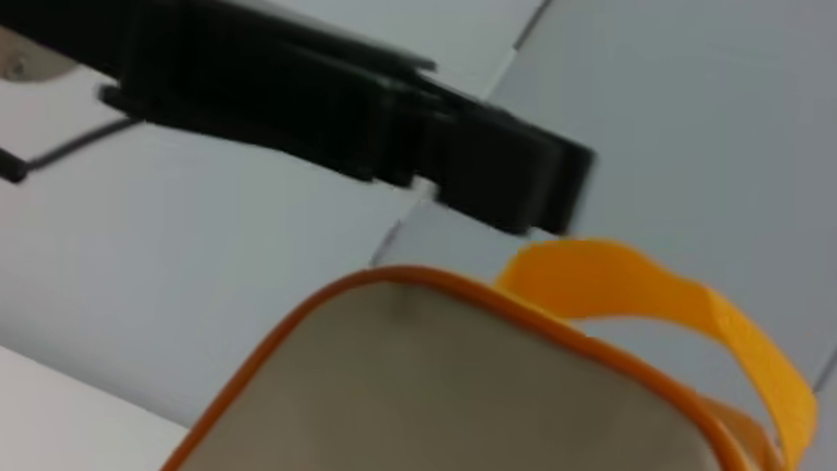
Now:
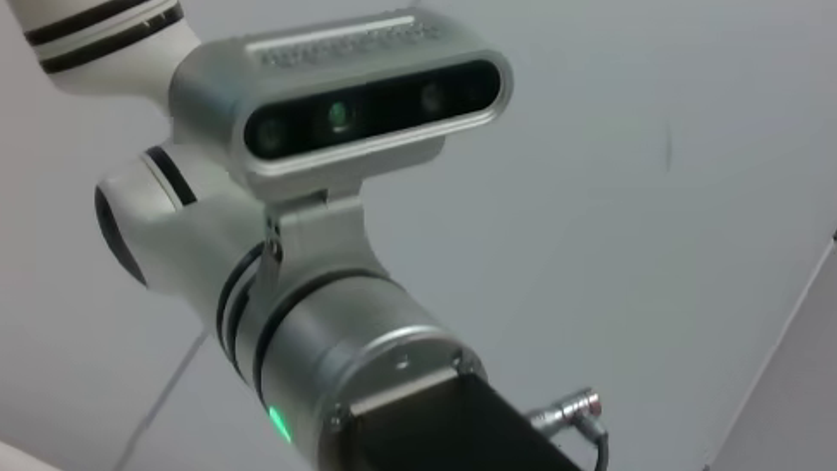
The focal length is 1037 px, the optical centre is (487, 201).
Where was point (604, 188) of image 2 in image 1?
out of view
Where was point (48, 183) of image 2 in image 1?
out of view
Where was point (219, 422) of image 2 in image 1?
out of view
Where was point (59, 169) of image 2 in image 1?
out of view
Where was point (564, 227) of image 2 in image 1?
out of view
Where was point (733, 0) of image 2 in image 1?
out of view
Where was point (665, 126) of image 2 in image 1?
out of view
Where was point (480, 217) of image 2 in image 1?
out of view
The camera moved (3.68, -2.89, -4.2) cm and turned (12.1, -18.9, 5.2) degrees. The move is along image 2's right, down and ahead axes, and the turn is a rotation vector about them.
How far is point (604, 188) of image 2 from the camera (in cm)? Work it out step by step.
In image 1: out of view, so can't triangulate
Depth ≈ 83.3 cm
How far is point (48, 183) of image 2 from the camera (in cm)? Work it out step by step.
In image 1: out of view, so can't triangulate
Depth ≈ 72.4 cm
